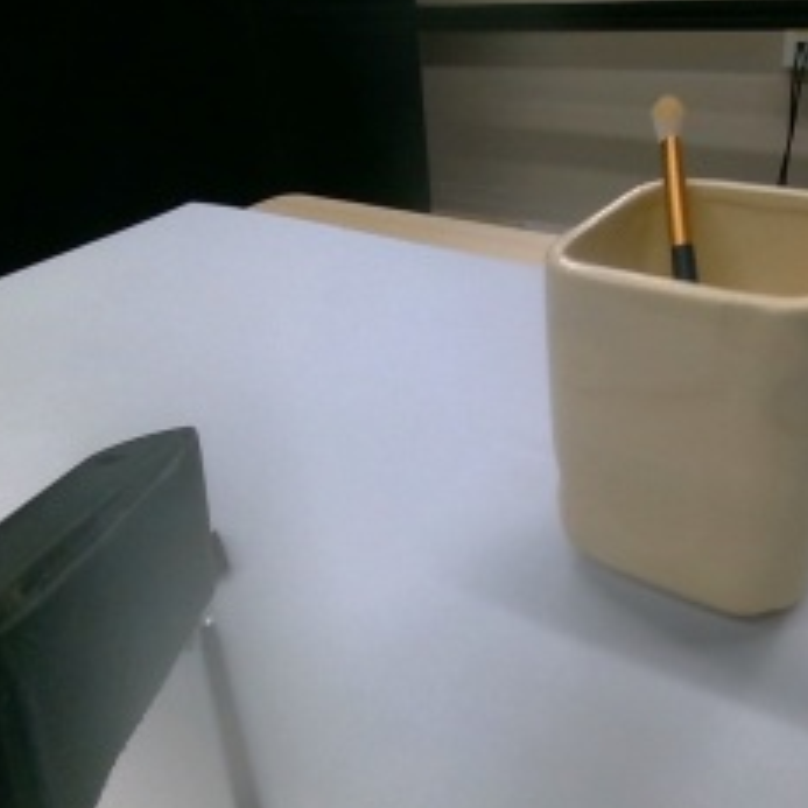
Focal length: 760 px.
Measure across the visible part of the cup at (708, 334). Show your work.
Actual size ≈ 13.1 cm
Edge pixels: (670, 590), (731, 182)
Size in the image = sqrt((731 - 670)^2 + (590 - 182)^2) = 413 px
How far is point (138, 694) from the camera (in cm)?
7.3
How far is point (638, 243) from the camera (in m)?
0.251
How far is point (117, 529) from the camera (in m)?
0.070
